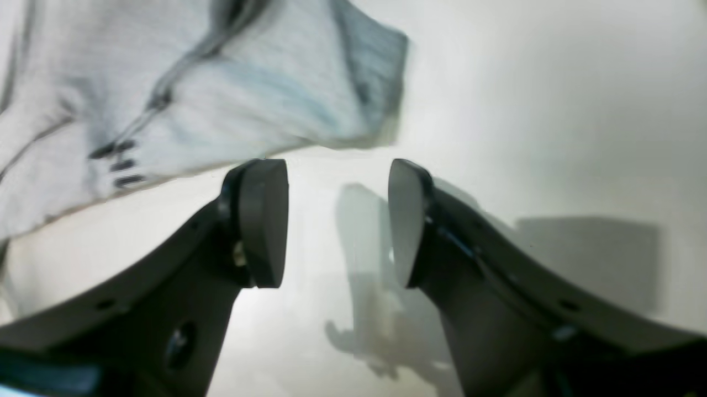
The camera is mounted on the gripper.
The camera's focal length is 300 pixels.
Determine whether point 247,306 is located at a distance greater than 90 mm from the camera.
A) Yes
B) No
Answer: A) Yes
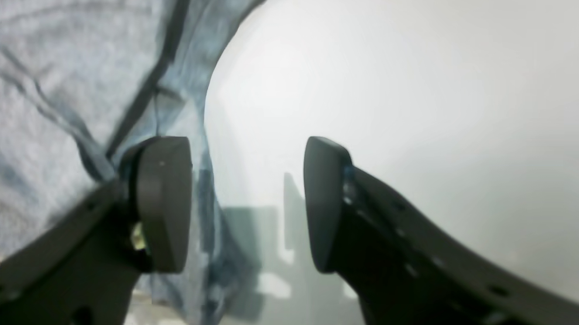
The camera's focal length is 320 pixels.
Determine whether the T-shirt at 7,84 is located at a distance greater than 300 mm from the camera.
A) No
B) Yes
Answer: A) No
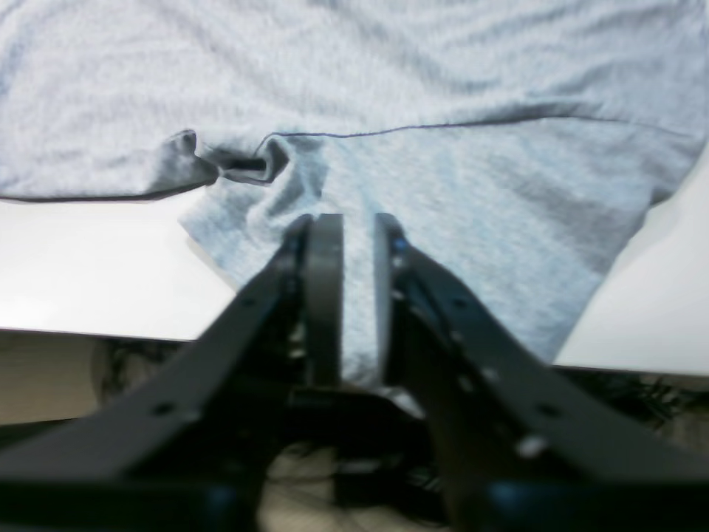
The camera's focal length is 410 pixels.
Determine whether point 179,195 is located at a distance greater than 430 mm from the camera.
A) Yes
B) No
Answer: B) No
